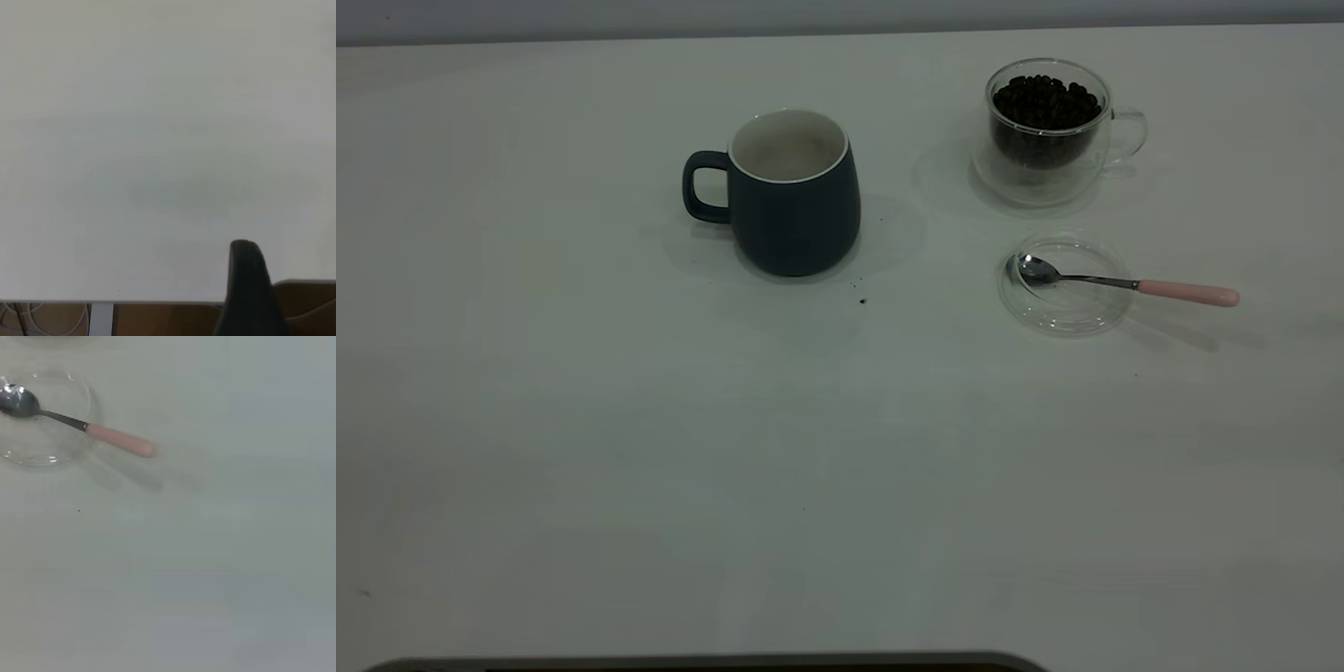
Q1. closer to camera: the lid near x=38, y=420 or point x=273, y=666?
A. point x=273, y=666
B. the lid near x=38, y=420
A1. A.

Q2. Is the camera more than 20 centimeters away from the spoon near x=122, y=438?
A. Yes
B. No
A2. A.

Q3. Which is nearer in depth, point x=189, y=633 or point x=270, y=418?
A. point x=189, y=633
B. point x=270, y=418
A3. A.

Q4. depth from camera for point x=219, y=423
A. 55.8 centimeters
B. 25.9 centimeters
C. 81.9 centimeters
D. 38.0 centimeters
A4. A.

